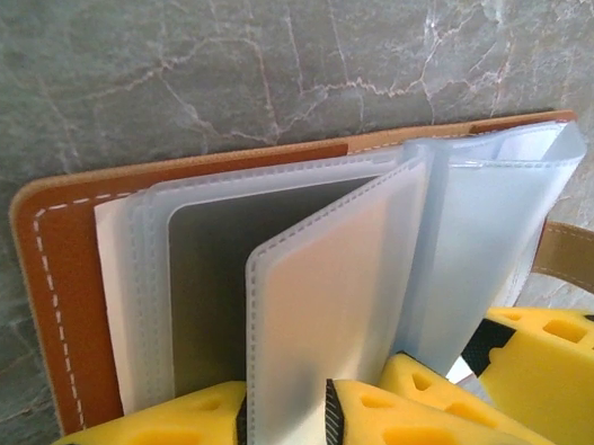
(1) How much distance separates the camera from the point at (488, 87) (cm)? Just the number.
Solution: 11.8
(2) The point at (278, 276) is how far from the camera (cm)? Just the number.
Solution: 7.3
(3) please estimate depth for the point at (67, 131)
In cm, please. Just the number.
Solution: 6.1
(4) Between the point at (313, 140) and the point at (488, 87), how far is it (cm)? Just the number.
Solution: 5.9
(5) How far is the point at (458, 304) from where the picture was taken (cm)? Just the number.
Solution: 12.1
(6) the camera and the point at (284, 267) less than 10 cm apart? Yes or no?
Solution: Yes
